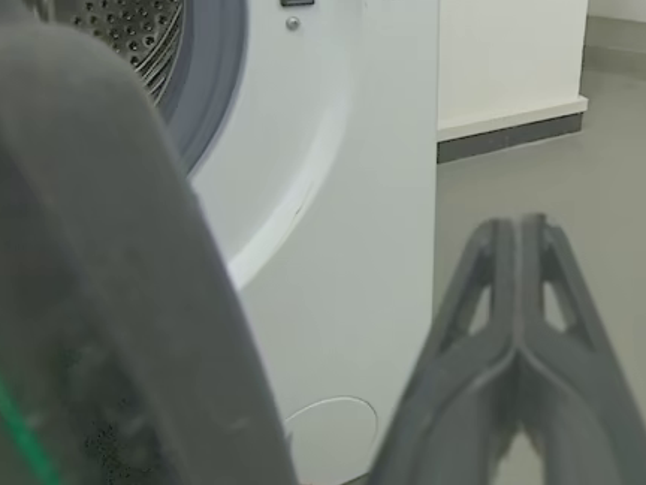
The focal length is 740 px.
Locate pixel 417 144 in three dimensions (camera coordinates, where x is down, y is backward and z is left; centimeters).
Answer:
(-7.3, -55.5, -6.9)

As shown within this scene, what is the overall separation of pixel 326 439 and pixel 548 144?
2.910 ft

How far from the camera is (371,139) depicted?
0.54 metres

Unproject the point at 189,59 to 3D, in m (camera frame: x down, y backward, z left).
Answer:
(-0.115, -0.491, 0.081)

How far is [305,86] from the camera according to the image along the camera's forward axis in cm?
52.1

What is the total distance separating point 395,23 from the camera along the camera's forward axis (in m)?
0.50

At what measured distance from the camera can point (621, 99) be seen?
1548mm

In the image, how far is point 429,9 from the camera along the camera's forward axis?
1.647 feet

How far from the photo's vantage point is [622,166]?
1.27 meters

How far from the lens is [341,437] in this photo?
68.9cm

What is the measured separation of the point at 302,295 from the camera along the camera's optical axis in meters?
0.59

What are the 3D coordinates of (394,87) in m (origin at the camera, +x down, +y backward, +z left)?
(-0.110, -0.524, -0.049)

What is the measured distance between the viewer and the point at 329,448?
2.258ft
